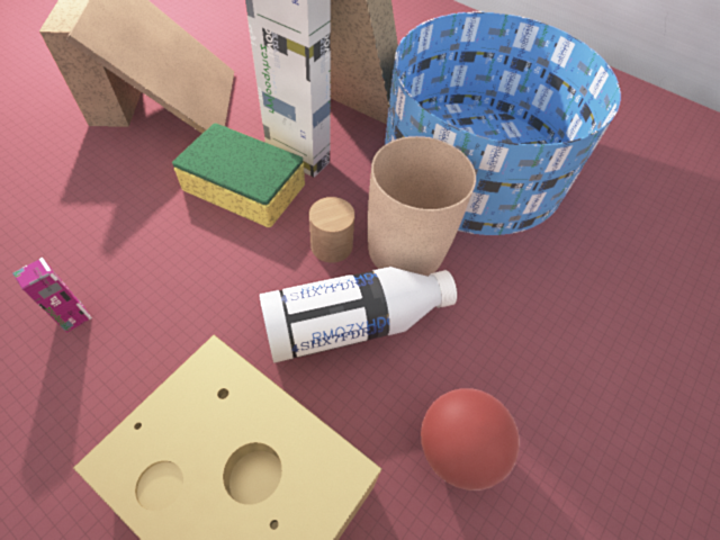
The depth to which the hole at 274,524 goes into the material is 10 millimeters.
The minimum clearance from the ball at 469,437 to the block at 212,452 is 37 millimeters.
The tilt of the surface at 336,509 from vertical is 90 deg.
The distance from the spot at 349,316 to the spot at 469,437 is 121 millimeters.
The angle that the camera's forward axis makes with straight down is 34 deg.
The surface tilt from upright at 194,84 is 44 deg.
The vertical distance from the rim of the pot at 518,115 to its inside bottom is 113 millimeters.
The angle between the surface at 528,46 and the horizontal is 90 deg.
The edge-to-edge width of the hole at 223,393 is 7 millimeters.
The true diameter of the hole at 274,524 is 5 millimeters.
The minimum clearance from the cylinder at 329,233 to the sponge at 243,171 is 43 millimeters.
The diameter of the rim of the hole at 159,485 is 27 millimeters.
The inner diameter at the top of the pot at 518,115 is 207 millimeters.
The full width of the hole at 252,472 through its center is 34 millimeters.
